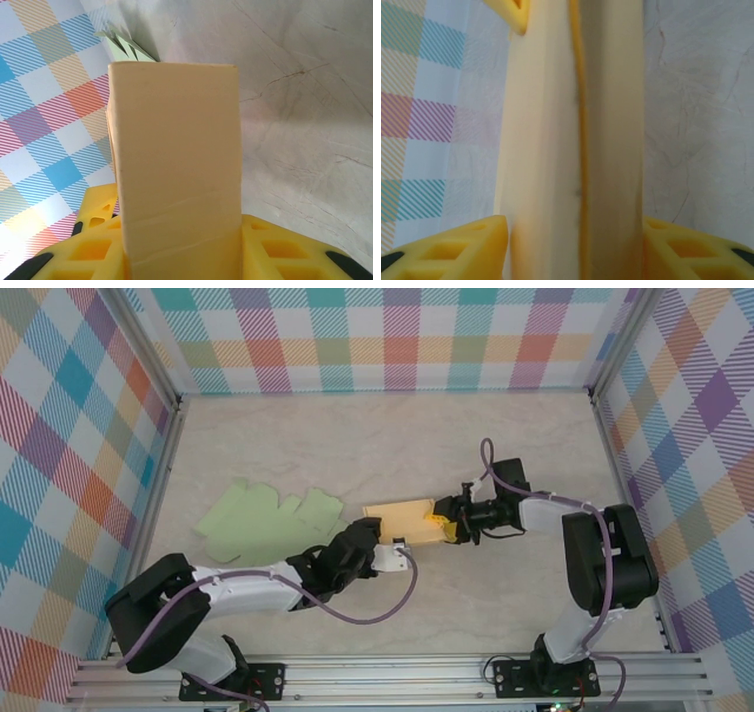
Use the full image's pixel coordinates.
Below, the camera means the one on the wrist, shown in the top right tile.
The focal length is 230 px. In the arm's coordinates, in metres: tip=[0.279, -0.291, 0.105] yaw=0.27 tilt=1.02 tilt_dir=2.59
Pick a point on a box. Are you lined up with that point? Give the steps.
Box: at (573, 134)
Going straight down, the gripper lands at: (566, 227)
Offset right in the image: about 0.024 m
Offset up in the image: about 0.031 m
Image right, in the arm's axes = (cos(yaw), sin(yaw)) = (cos(0.27), sin(0.27)) = (0.964, 0.267)
Image up, in the arm's axes = (-sin(yaw), cos(yaw)) = (-0.267, 0.964)
Move = offset right * image right + offset up * image up = 0.024 * (0.964, 0.267) + 0.031 * (-0.267, 0.964) = (0.015, 0.036) m
New position = tip + move = (0.279, -0.291) + (0.015, 0.036) = (0.294, -0.255) m
Distance to move = sqrt(0.015^2 + 0.036^2) = 0.039 m
Lined up (within 0.02 m)? 0.039 >= 0.02, so no
